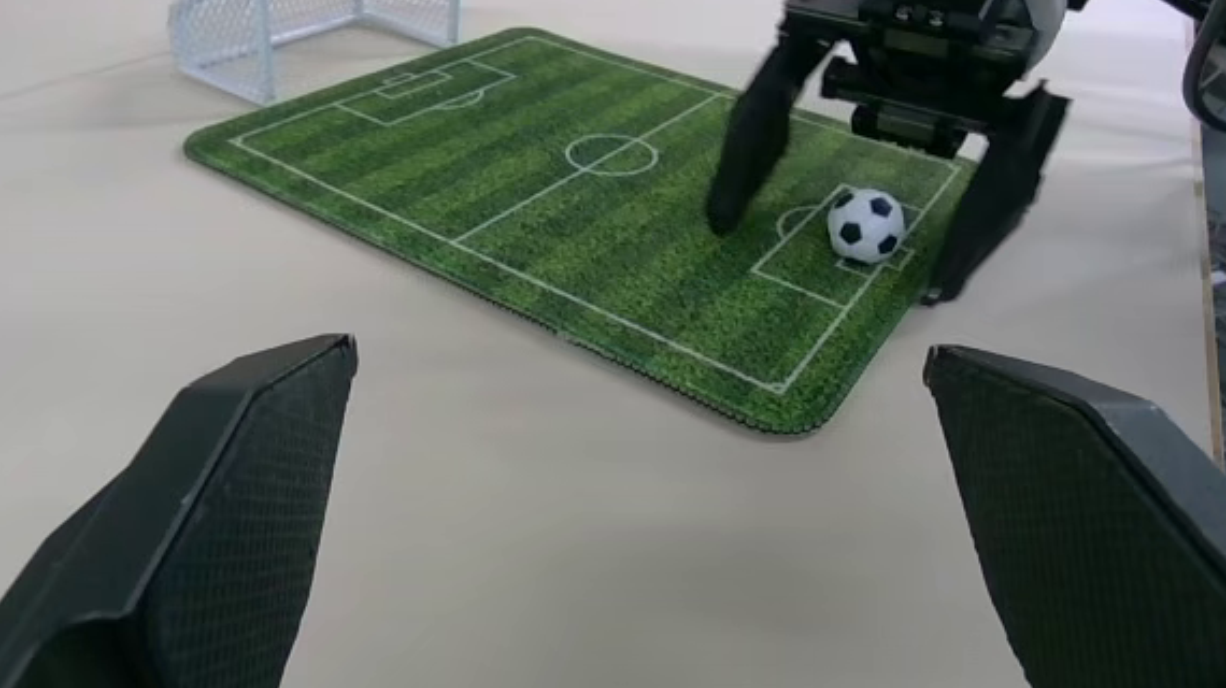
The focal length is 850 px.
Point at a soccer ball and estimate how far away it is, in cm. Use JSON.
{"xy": [867, 226], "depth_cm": 25.1}
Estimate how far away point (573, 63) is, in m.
0.382
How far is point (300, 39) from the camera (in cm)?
38.5
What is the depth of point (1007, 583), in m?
0.084
